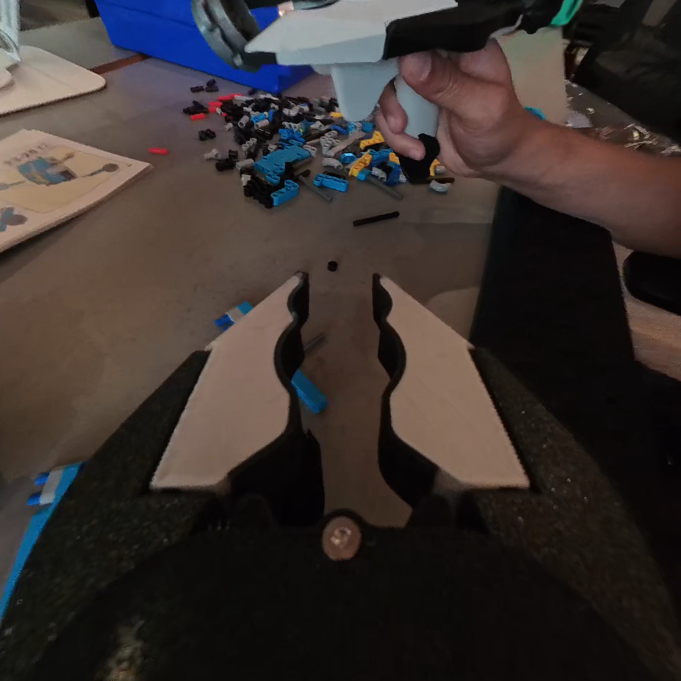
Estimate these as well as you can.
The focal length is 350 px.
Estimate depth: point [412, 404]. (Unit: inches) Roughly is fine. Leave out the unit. 3
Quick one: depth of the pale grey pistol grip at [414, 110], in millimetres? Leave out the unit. 227
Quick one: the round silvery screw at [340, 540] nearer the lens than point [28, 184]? Yes.
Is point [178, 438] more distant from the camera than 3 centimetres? Yes.
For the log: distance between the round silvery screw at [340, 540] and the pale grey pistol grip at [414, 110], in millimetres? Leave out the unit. 261
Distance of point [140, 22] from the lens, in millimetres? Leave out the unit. 421
